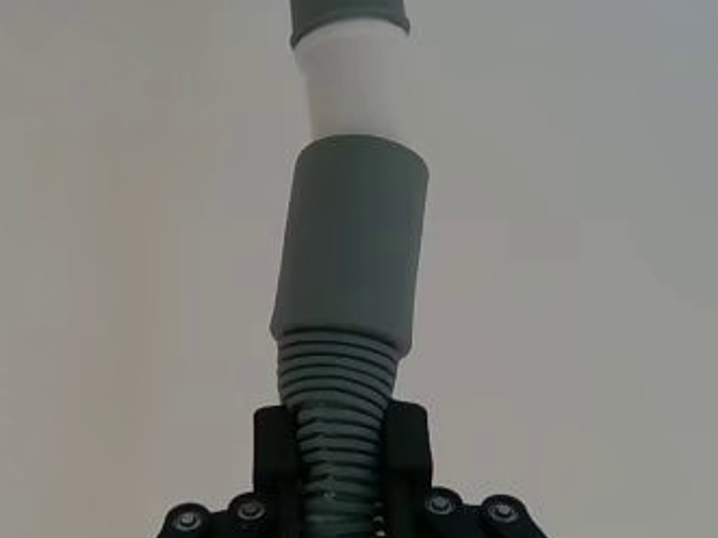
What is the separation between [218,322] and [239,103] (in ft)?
0.380

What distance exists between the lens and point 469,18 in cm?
45.5

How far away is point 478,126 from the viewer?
45.1cm

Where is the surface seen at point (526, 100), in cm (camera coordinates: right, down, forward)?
(8.6, -8.6, 45.3)

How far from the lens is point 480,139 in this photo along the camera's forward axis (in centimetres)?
45.1

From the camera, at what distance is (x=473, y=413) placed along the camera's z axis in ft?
1.457

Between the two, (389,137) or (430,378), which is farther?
(430,378)

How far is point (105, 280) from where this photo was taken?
445 millimetres

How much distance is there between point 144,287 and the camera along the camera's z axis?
0.444 m

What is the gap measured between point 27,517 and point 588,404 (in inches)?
11.87

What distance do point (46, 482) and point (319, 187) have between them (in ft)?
1.095

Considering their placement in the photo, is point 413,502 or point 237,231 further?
point 237,231

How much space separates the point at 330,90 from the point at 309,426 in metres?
0.068

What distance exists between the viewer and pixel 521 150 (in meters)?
0.452

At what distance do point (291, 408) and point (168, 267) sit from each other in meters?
0.299

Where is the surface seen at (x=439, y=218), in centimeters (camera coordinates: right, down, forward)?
(4.1, -2.6, 44.7)

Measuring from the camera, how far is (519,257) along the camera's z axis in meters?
0.450

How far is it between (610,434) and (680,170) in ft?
0.466

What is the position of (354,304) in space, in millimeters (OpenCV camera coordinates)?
(-1, 7, 164)

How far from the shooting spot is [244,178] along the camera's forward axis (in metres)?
0.448

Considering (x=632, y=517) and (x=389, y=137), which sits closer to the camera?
(x=389, y=137)
